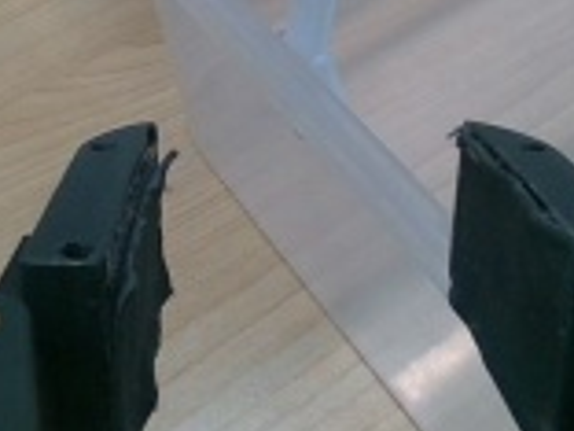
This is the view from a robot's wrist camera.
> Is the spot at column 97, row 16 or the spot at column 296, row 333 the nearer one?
the spot at column 296, row 333
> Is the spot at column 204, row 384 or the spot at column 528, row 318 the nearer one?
the spot at column 528, row 318
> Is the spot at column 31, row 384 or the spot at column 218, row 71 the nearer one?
the spot at column 31, row 384
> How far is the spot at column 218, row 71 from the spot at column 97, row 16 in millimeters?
about 97 millimeters
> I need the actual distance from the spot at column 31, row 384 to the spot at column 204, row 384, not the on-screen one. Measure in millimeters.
about 162 millimeters
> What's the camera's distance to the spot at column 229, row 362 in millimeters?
about 224 millimeters
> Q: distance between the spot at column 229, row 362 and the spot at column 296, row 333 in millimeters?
about 20 millimeters
